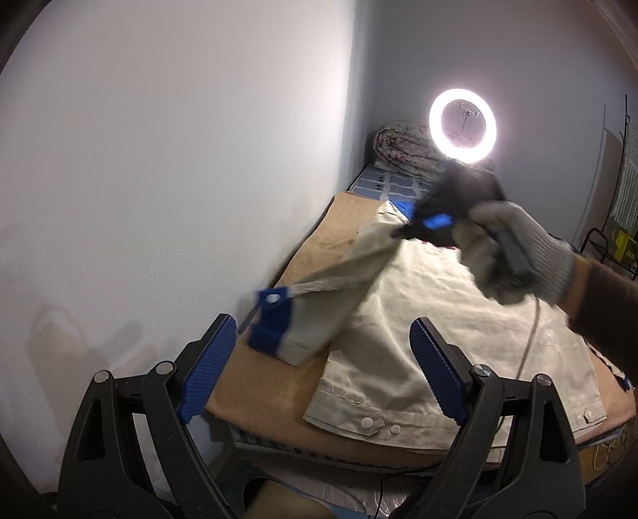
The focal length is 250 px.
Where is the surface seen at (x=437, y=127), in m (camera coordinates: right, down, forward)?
(0.393, -0.423, 0.679)

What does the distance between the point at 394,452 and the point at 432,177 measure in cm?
136.8

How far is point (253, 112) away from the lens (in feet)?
0.87

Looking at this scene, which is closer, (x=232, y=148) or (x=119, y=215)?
(x=119, y=215)

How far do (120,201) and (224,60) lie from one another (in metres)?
0.17

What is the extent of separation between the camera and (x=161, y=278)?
0.19 meters

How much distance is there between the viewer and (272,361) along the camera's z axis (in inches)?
11.39

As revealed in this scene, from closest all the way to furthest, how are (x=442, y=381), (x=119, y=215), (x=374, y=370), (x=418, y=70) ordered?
(x=442, y=381) < (x=119, y=215) < (x=374, y=370) < (x=418, y=70)

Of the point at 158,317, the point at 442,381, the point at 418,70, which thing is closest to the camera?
the point at 442,381

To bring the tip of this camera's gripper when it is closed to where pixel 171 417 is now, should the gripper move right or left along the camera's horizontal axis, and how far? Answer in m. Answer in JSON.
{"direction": "left", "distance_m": 0.044}

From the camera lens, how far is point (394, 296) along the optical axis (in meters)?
0.41

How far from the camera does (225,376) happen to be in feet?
0.86

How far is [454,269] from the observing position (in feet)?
1.60

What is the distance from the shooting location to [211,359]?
8.7 centimetres

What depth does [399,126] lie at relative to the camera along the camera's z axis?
3.884 feet

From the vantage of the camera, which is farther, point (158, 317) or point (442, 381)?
point (158, 317)

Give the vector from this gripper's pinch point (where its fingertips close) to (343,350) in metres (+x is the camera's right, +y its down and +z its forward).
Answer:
(0.030, 0.095, 0.175)

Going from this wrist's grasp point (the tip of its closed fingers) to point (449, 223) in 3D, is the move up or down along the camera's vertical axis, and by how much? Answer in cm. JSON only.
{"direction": "up", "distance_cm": 5.7}

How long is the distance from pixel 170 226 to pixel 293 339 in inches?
8.13

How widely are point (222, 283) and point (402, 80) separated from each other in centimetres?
175.3

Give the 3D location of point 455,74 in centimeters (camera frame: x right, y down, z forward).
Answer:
(95.1, -126.4, 119.1)

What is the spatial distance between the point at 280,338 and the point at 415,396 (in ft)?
0.63

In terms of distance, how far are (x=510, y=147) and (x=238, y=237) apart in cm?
201.4

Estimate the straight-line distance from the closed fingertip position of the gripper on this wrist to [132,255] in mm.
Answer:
155

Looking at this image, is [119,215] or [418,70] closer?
[119,215]

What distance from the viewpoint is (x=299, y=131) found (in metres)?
0.42

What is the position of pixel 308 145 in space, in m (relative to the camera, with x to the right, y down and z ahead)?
(-0.028, -0.227, 0.480)
